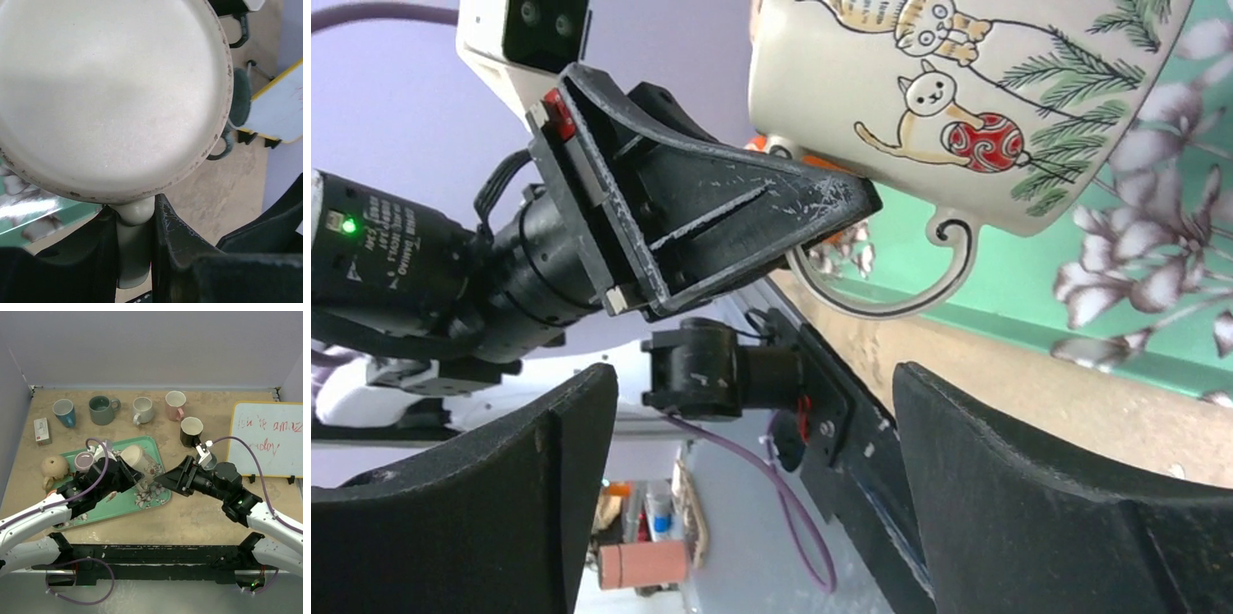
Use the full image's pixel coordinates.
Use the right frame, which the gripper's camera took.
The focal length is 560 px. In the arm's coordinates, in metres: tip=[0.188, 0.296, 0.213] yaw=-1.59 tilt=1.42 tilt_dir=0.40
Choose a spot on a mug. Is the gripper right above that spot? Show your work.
Mug: at (963, 102)
Going straight down, the gripper lands at: (1198, 391)
Gap right in the image ≈ 0.022 m, after correcting for the viewing angle (in raw pixels, the point is left of the landing spot)
Gap up in the image ≈ 0.080 m
Image right, in the arm's axes = (cos(yaw), sin(yaw)) = (cos(-1.59), sin(-1.59)) = (-0.019, -1.000)
Image up, in the arm's axes = (-sin(yaw), cos(yaw)) = (1.000, -0.019)
Move = gap right × image right + gap up × image up = 0.022 × (-0.019, -1.000) + 0.080 × (1.000, -0.019) = (0.080, -0.024) m
Goal = tip + move = (0.188, 0.296) + (0.080, -0.024) = (0.268, 0.272) m
Distance to move = √(0.080² + (-0.024)²) = 0.084 m
Lined up (within 0.02 m)? 0.084 ≥ 0.02, so no
